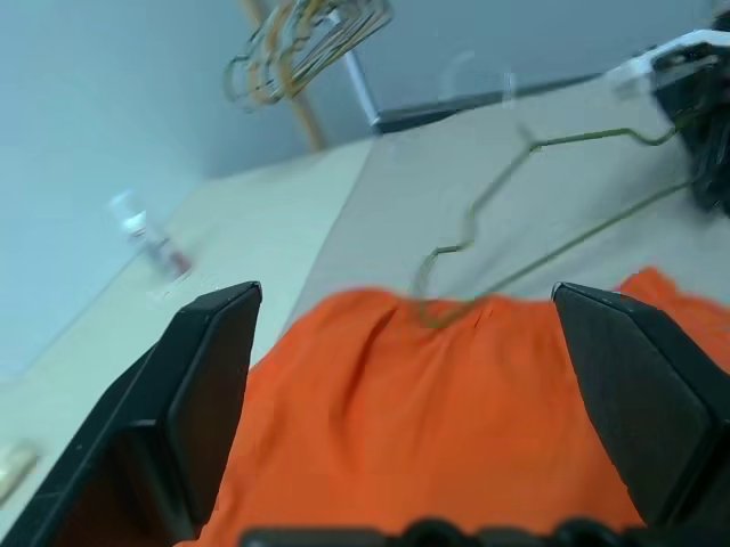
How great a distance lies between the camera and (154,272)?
0.681 meters

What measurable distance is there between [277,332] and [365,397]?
0.167 meters

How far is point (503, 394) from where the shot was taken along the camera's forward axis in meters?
0.276

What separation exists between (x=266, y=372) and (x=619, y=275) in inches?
11.52

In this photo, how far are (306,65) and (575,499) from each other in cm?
68.4

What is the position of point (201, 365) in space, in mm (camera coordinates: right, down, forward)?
(-24, 14, 70)

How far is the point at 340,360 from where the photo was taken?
0.347 metres

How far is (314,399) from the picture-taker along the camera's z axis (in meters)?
0.331

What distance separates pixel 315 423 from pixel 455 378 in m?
0.103

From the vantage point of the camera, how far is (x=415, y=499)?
25.2 centimetres

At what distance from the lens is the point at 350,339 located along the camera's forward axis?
0.360 m

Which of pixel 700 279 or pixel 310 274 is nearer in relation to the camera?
pixel 700 279

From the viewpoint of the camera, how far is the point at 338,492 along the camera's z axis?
0.902 feet

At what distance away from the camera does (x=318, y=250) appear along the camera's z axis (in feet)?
1.805

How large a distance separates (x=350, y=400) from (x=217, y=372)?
0.255 metres

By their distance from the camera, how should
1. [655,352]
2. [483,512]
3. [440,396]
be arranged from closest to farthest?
[655,352] → [483,512] → [440,396]

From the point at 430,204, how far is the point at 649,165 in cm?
22.5

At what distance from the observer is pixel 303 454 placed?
0.304 m

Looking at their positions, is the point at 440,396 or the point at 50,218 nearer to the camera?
the point at 440,396

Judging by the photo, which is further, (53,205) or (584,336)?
(53,205)

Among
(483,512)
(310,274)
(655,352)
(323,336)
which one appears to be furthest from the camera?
(310,274)

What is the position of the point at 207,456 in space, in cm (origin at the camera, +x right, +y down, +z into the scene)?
(-2.5, 3.0, 7.2)

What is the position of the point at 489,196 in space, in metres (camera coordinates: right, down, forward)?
(0.145, -0.087, 0.499)
